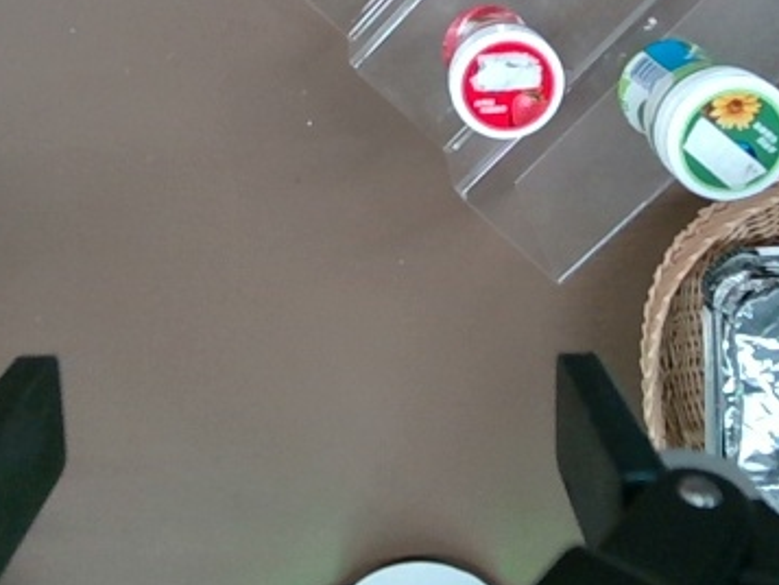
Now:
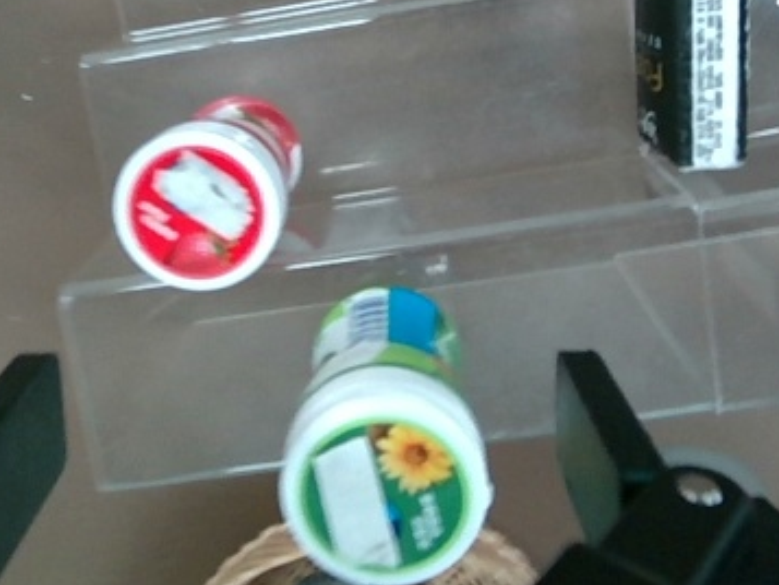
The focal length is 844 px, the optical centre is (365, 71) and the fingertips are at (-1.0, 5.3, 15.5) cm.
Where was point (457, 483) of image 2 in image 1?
[767, 105]
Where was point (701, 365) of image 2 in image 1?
out of view
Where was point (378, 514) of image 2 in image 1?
[737, 150]
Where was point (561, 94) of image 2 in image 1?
out of view
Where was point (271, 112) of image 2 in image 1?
[488, 8]
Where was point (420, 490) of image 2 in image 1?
[750, 123]
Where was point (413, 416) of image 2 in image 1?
[719, 88]
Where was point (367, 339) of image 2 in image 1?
[658, 79]
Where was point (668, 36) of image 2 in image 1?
out of view
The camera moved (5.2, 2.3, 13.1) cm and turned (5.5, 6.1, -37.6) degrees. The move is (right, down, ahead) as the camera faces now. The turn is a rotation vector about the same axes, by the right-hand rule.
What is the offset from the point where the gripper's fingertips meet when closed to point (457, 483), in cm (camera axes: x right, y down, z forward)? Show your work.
Same point in image 1: (767, 105)
Lens distortion: small
Corrected for the turn = (767, 105) rotated by (-5.5, -6.1, 37.6) degrees = (549, 385)
Shift in y = 385 - 483 = -98 px
Pixels from centre = 385 - 71 = 314 px
Depth = (focal length · move down - pixels from centre · move ahead) / shift = (844 · 2.3 - 314 · 13.1) / (-98) = (1941.2 - 4113.4) / (-98) = -2172.2 / (-98) = 22.2 cm
Right of the camera = (x - centre x) · depth / focal length = (457 - 365) · 22.2 / 844 = 2.4 cm
Down from the camera = (y - centre y) · depth / focal length = (483 - 71) · 22.2 / 844 = 10.8 cm
From the fingertips = (right, down, depth) - fingertips = (2.4, 10.8, 22.2) - (-1.0, 5.3, 15.5) = (3.4, 5.5, 6.7) cm
Between the fingers? no
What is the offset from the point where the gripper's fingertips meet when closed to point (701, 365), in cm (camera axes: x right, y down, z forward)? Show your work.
Same point in image 1: out of view, so can't triangulate
Depth by eye ≈ 30.3 cm
Right of the camera ≈ 12.2 cm
Down from the camera ≈ 10.7 cm
From the fingertips = (right, down, depth) - fingertips = (12.2, 10.7, 30.3) - (-1.0, 5.3, 15.5) = (13.2, 5.4, 14.8) cm
Between the fingers? no
